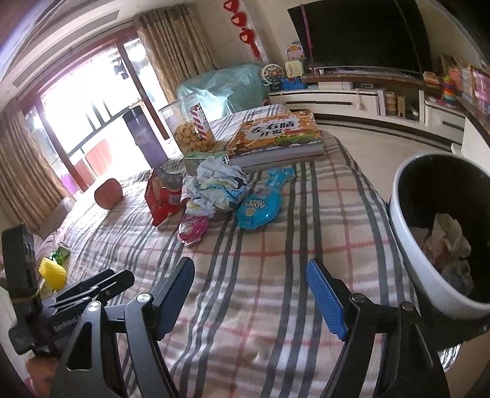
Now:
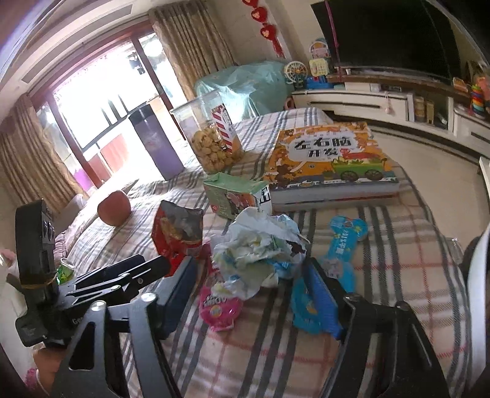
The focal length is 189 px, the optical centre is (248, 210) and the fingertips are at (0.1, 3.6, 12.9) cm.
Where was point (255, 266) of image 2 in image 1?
[213, 191]
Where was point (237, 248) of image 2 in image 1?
[201, 179]
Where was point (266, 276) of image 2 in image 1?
[220, 197]
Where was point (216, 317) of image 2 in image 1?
[188, 234]
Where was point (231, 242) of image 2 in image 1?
[198, 177]
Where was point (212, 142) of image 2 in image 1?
[190, 133]
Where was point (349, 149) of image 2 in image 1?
[291, 128]
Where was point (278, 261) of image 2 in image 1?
[228, 190]
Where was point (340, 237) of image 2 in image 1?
[273, 178]
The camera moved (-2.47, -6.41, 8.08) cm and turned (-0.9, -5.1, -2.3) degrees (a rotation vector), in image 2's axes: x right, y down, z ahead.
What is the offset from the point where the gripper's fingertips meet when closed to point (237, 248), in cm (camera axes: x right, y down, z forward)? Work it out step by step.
Match in image 1: (201, 179)
Lens distortion: small
With the camera's turn undone = (201, 179) rotated by (0.9, 5.1, 2.3) degrees = (220, 175)
Disparity in y = 175 - 248 = -73 px
Pixels from centre = 175 - 210 = -35 px
Depth = (focal length × move down - pixels from centre × move ahead) / disparity = (189 × (-6.41) - (-35) × 8.08) / (-73) = (-1211.49 - (-282.8)) / (-73) = -928.69 / (-73) = 12.7 cm
Right of the camera = (x - centre x) × depth / focal length = (237 - 248) × 12.7 / 189 = -0.7 cm
Down from the camera = (y - centre y) × depth / focal length = (248 - 210) × 12.7 / 189 = 2.6 cm
From the fingertips = (right, down, depth) - fingertips = (-0.7, 2.6, 12.7) - (0.1, 3.6, 12.9) = (-0.8, -1.0, -0.2) cm
Is that point where the fingertips would close? maybe
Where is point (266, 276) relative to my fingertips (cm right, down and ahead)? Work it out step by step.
Match in image 1: (220, 197)
Lens distortion: small
With the camera's turn undone = (220, 197) rotated by (0.9, 5.1, 2.3) degrees = (238, 193)
Disparity in y = 193 - 276 = -83 px
Pixels from centre = 193 - 210 = -17 px
Depth = (focal length × move down - pixels from centre × move ahead) / disparity = (189 × (-6.41) - (-17) × 8.08) / (-83) = (-1211.49 - (-137.36)) / (-83) = -1074.13 / (-83) = 12.9 cm
Right of the camera ≈ 1.3 cm
Down from the camera ≈ 4.8 cm
From the fingertips = (right, down, depth) - fingertips = (1.3, 4.8, 12.9) - (0.1, 3.6, 12.9) = (1.2, 1.2, 0.0) cm
Is that point where the fingertips would close? maybe
